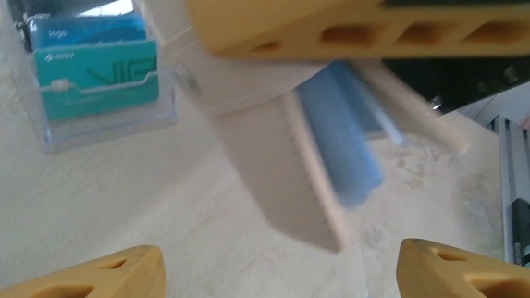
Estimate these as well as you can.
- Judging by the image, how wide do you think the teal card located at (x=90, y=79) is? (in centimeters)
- Around 5.5 centimetres
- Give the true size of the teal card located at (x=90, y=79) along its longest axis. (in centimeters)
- Around 8.8 centimetres
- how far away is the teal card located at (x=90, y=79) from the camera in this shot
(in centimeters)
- Around 28.2 centimetres
